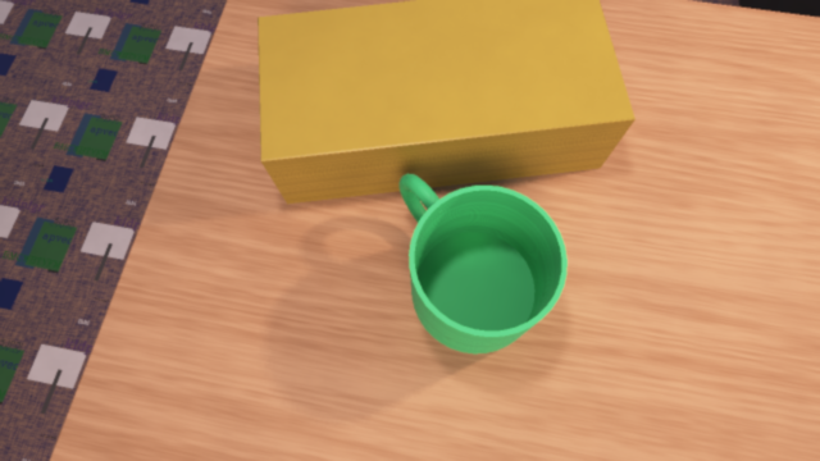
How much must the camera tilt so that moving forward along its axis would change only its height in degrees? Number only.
20
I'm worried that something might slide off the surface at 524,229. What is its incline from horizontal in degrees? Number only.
90
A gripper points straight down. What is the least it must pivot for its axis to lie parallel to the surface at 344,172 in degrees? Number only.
0
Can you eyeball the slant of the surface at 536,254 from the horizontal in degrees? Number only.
90
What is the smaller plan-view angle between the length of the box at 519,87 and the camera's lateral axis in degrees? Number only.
7
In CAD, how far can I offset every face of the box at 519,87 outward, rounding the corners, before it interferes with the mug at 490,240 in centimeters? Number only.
1.1
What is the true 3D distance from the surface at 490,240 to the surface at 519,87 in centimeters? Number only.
10.6
